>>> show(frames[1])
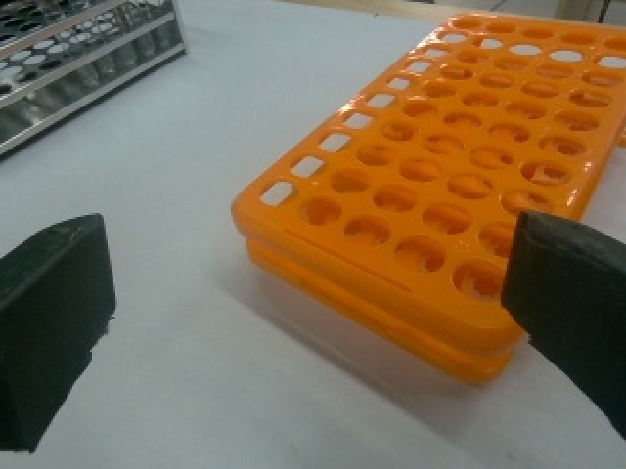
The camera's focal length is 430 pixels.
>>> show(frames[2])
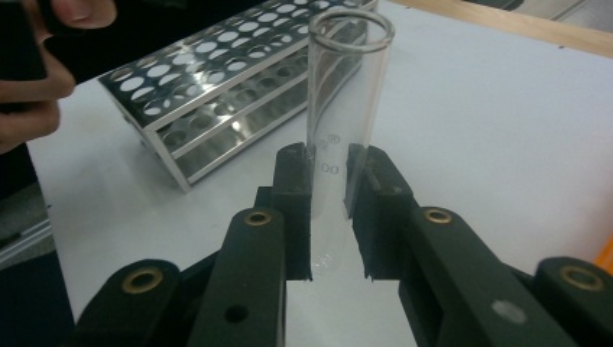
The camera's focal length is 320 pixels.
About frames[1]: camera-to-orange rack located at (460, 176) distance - 19 cm
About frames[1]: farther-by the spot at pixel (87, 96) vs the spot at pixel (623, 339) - 28 cm
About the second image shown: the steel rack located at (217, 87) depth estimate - 23 cm
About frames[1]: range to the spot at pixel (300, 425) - 17 cm
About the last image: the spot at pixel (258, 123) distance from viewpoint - 28 cm
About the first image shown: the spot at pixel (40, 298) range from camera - 6 cm
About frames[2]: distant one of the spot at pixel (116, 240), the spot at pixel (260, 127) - the spot at pixel (260, 127)
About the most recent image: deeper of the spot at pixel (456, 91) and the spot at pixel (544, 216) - the spot at pixel (456, 91)
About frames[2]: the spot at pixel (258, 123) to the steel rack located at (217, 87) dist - 6 cm
